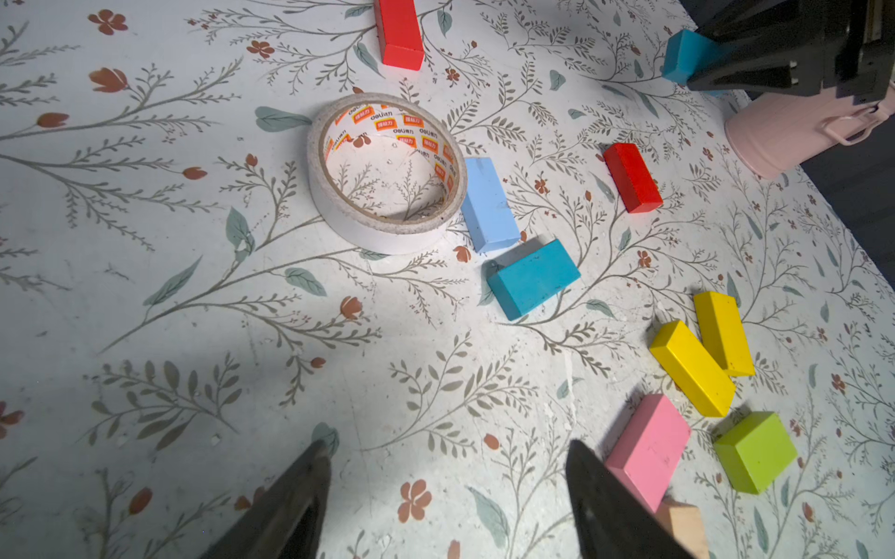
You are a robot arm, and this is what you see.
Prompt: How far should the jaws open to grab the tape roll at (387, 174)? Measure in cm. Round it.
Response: Maybe 9cm.

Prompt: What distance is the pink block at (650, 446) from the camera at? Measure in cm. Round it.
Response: Around 19cm.

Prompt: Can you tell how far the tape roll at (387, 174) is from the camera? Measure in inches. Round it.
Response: 8in.

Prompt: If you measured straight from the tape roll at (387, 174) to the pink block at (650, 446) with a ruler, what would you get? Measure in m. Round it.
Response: I get 0.23m.

